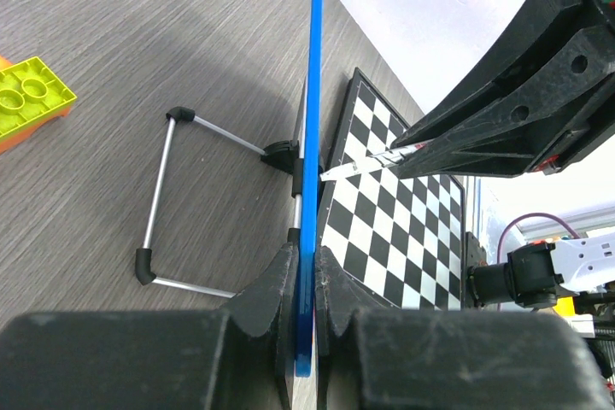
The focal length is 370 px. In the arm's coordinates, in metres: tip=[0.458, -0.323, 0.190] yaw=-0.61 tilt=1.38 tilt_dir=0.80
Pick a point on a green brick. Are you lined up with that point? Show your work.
Green brick: pixel (7, 102)
Spot straight below the gripper: (152, 308)
Gap right in the image ≈ -0.117 m
Gap up in the image ≈ 0.100 m
Image right, in the arm's axes = (cos(yaw), sin(yaw)) = (cos(-0.61), sin(-0.61)) = (0.820, -0.573)
Image up, in the arm's axes = (-sin(yaw), cos(yaw)) = (0.573, 0.820)
Move = gap right × image right + gap up × image up = -0.117 × (0.820, -0.573) + 0.100 × (0.573, 0.820) = (-0.039, 0.149) m
Target = tip + move = (0.458, -0.323) + (-0.039, 0.149) = (0.419, -0.174) m
Length of the move = √((-0.039)² + 0.149²) = 0.154 m
Lined up (within 0.02 m)? 0.154 ≥ 0.02, so no
